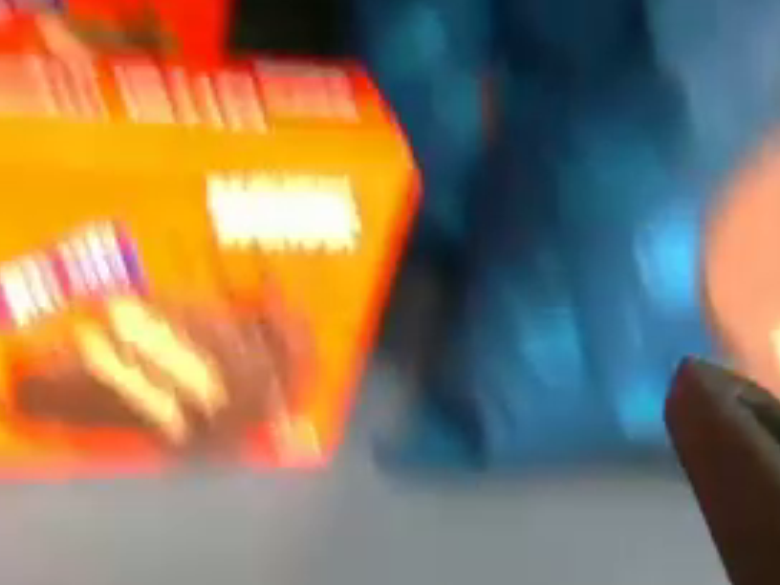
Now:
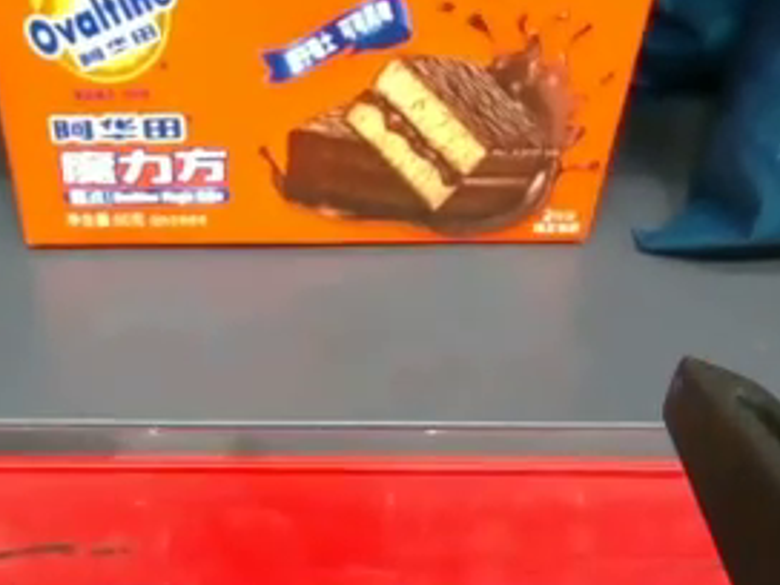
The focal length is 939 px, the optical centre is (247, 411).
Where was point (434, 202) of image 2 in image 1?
[171, 429]
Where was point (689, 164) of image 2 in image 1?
[420, 366]
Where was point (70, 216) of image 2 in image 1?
out of view
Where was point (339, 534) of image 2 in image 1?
out of view
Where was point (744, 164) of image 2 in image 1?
[472, 394]
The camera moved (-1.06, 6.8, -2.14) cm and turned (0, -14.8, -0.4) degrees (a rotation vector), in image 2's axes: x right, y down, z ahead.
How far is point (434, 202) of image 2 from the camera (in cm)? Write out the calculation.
In image 1: (171, 429)
Lens distortion: small
Corrected for the turn = (171, 429) rotated by (0, 14.8, 0.4) degrees = (415, 430)
Shift in y = 430 - 202 = 228 px
Pixels from centre = 430 - 411 = 19 px
Depth = (focal length · move down - pixels from centre · move ahead) / shift = (939 · 6.8 - 19 · (-2.14)) / 228 = (6385.2 - (-40.66)) / 228 = 6425.86 / 228 = 28.2 cm
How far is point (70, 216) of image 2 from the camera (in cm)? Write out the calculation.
In image 1: out of view, so can't triangulate
Depth by eye ≈ 29.2 cm
